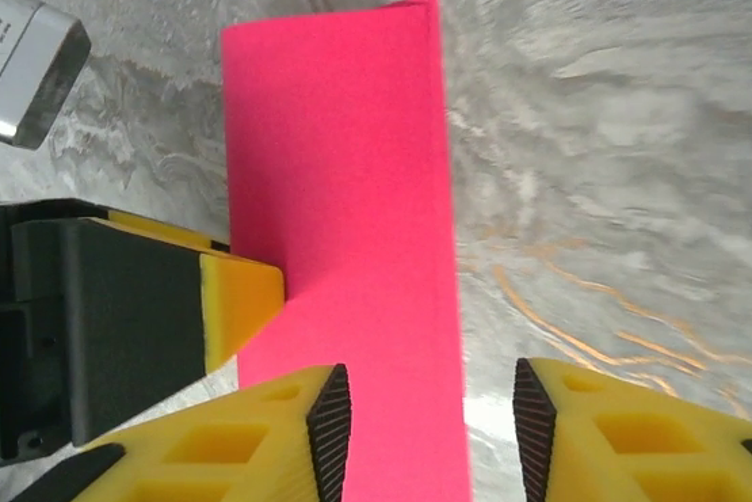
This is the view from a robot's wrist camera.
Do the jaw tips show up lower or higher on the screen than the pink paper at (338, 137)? Lower.
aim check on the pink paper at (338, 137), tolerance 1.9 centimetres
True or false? False.
